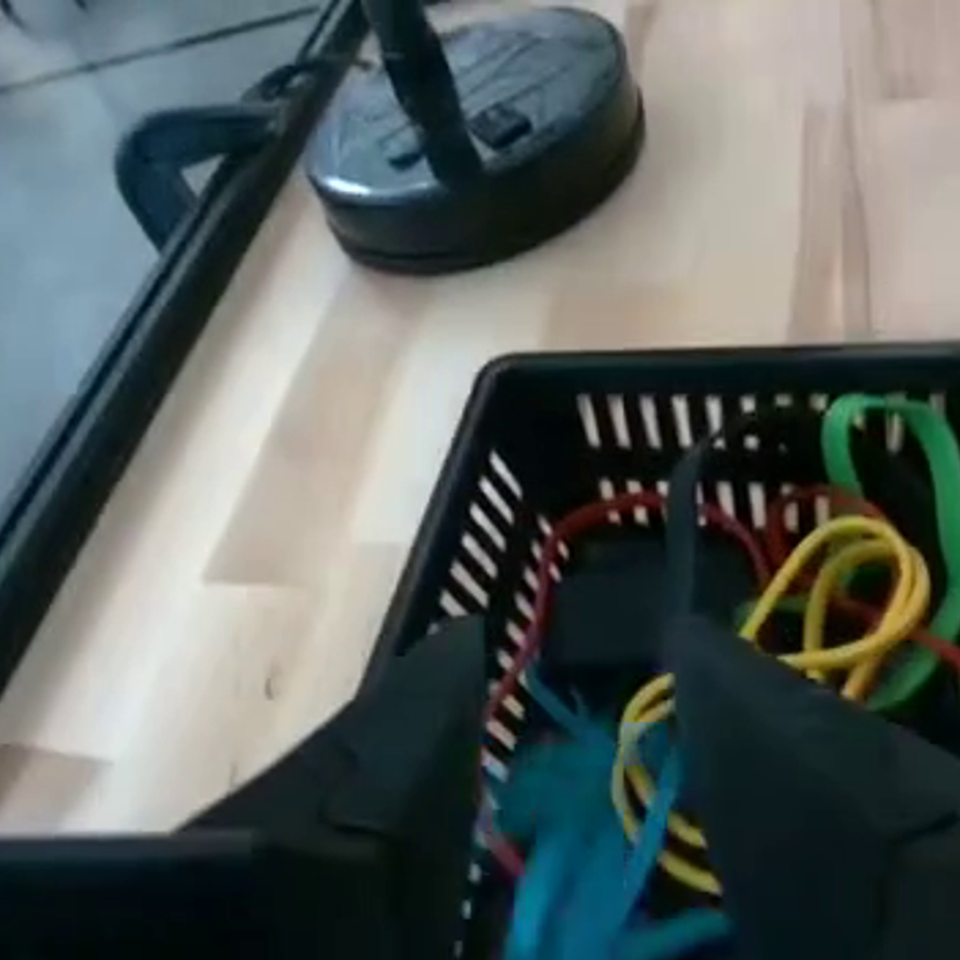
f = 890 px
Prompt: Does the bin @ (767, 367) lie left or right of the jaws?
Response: Pretty sure it's right.

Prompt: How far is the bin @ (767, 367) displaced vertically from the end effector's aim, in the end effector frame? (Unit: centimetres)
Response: Should be 2 cm up.

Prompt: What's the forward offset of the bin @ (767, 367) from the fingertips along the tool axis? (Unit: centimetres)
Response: Something like 7 cm.

